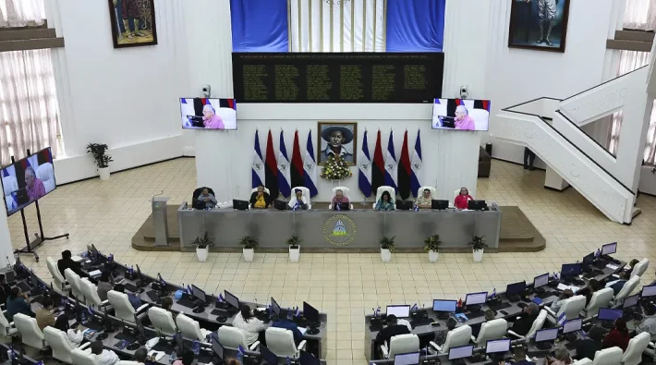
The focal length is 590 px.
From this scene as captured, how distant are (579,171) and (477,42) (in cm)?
500

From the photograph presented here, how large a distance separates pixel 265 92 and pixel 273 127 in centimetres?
99

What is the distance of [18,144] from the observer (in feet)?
59.2

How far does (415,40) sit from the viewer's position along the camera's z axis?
16.3m

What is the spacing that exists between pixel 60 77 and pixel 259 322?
41.7 ft

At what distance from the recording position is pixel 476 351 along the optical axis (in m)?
9.26

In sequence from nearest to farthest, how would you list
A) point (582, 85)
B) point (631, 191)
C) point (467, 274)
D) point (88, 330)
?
point (88, 330) → point (467, 274) → point (631, 191) → point (582, 85)

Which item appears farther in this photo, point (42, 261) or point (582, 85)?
point (582, 85)

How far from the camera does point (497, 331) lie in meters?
9.53

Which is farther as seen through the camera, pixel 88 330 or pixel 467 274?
pixel 467 274

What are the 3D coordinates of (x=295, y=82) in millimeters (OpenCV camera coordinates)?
(-883, -2697, 16074)

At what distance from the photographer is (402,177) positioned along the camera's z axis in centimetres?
1694

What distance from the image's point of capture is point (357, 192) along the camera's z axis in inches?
684

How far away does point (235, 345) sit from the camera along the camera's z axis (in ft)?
31.0

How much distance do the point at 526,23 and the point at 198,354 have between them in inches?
642

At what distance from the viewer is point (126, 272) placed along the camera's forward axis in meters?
12.0

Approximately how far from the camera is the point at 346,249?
14665 mm

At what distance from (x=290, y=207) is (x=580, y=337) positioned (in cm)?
746

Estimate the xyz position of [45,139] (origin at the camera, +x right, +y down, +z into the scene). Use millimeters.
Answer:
(-8841, -1361, 18837)

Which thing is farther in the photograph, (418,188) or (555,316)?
(418,188)

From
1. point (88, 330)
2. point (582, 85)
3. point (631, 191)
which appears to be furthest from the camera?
point (582, 85)

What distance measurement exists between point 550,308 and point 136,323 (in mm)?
7200

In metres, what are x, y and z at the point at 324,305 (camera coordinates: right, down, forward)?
(-0.06, 2.54, 12.26)
